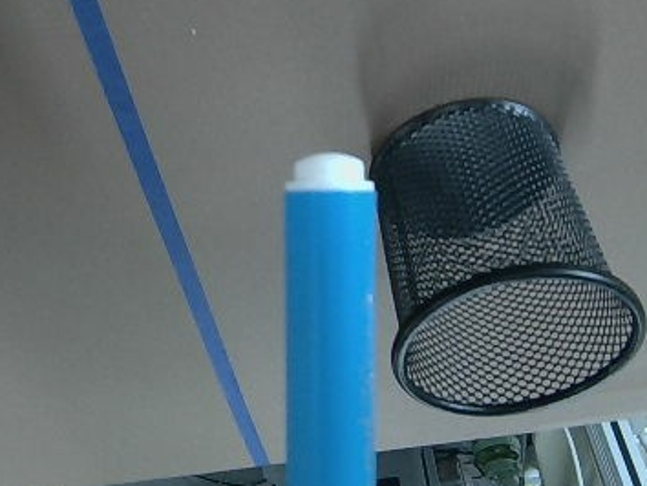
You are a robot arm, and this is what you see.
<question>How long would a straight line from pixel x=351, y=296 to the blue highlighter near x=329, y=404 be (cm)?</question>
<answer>Roughly 1.6 cm</answer>
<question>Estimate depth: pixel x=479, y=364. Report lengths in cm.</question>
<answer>Roughly 35.8 cm</answer>
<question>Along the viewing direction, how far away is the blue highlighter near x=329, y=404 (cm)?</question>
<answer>Roughly 12.1 cm</answer>
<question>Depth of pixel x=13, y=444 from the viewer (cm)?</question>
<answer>Roughly 51.4 cm</answer>
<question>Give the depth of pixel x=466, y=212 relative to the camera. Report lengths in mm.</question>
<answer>Roughly 319 mm</answer>
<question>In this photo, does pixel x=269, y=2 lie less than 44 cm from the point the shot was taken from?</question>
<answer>Yes</answer>
